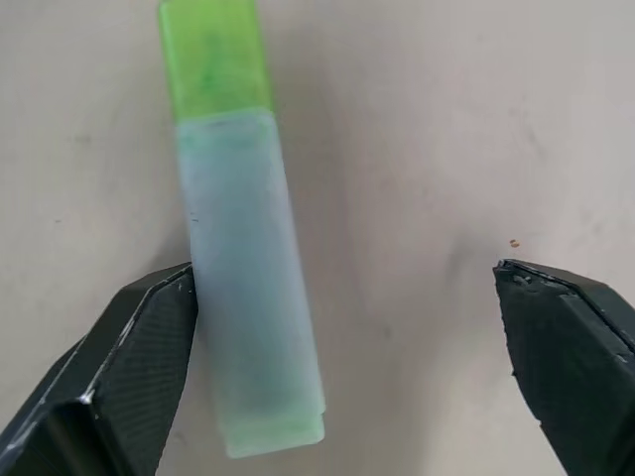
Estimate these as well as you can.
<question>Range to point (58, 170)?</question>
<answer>10 cm</answer>
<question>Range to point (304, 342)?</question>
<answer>9 cm</answer>
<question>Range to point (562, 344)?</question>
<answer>7 cm</answer>
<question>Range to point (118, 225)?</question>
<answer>10 cm</answer>
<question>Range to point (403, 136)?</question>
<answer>11 cm</answer>
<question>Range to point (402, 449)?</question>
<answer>10 cm</answer>
